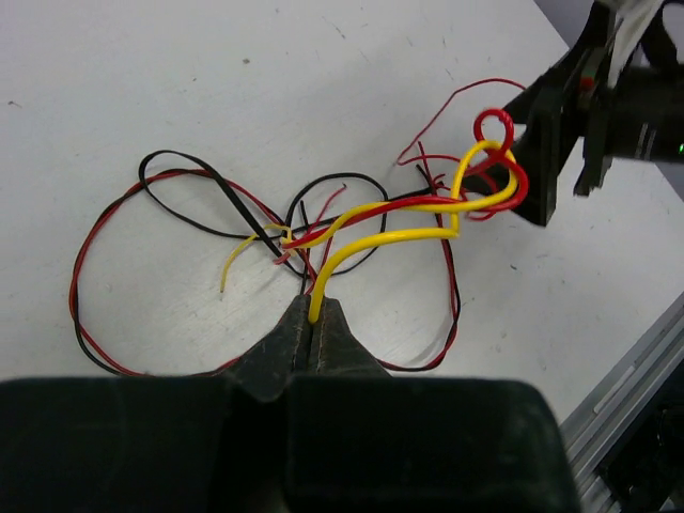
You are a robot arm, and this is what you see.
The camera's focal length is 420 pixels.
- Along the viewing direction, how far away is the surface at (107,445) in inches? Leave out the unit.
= 1.3
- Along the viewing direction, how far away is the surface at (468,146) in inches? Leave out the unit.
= 18.3
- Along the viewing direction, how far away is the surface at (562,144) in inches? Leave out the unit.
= 9.8
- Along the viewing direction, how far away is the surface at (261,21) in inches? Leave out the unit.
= 17.0
